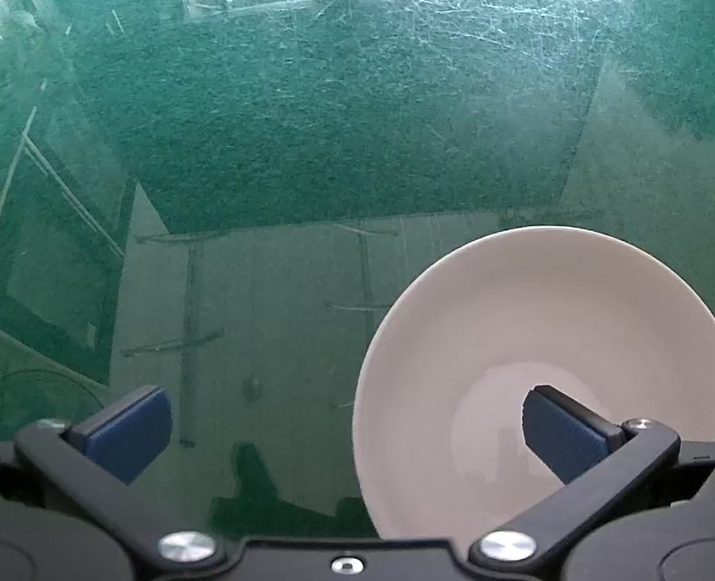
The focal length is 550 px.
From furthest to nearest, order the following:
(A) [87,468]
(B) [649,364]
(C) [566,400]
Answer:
1. (B) [649,364]
2. (C) [566,400]
3. (A) [87,468]

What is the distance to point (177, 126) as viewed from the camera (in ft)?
0.81

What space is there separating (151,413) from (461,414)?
98 millimetres

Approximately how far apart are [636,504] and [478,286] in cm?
8.9

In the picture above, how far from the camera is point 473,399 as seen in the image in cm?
17.4

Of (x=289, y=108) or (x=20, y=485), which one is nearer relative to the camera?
(x=20, y=485)

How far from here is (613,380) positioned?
0.16m

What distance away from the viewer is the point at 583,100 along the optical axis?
23.9cm

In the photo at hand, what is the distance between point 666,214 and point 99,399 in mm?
248

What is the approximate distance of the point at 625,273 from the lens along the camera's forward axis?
0.15m

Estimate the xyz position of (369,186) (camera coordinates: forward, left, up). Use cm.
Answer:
(22.5, -0.5, 4.3)

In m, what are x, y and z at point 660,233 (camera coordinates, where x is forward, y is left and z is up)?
(0.207, -0.130, 0.023)

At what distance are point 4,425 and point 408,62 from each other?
25.3 cm

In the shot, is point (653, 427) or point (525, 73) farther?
point (525, 73)

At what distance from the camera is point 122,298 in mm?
211

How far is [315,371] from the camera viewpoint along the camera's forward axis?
19.4cm

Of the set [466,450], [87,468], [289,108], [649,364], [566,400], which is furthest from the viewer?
[289,108]

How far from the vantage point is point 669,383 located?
14.5cm

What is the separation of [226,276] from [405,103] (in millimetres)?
114

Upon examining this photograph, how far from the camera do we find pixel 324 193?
225 mm

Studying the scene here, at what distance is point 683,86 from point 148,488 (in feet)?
1.03

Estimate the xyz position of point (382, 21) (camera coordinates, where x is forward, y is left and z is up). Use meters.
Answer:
(0.269, -0.014, 0.144)

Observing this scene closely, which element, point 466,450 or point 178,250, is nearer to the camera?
point 466,450
